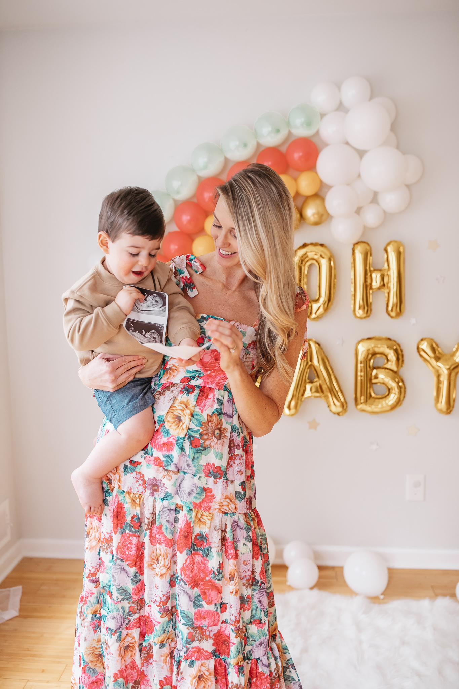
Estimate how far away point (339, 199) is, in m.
2.311
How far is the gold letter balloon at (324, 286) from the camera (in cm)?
245.1
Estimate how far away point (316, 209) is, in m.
2.389
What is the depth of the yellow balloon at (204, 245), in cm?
237.3
